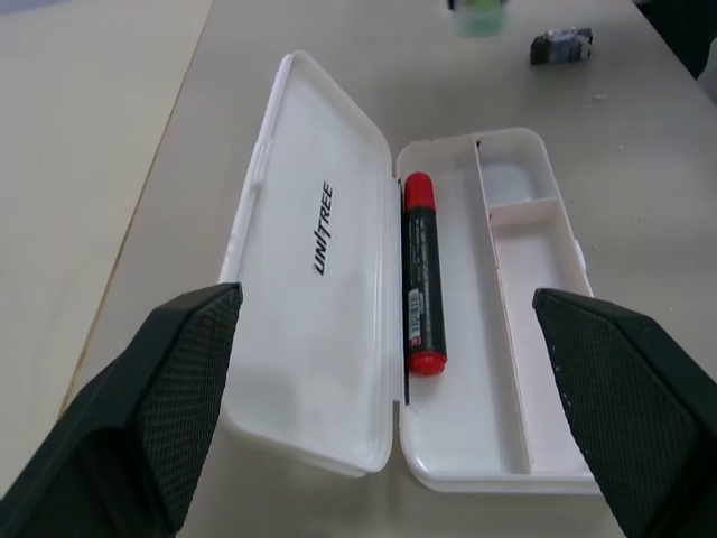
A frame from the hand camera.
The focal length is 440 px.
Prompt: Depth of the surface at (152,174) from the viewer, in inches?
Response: Roughly 14.6 inches from the viewpoint.

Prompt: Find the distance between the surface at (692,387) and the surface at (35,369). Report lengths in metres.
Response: Just about 0.321 metres.

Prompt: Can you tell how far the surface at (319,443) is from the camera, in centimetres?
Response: Maybe 14.9 centimetres.

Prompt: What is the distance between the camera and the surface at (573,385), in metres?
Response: The camera is 0.086 metres from the surface at (573,385).

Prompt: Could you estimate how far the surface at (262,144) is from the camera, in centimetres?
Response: 17.9 centimetres, roughly.

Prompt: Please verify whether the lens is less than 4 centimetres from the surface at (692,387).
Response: No.

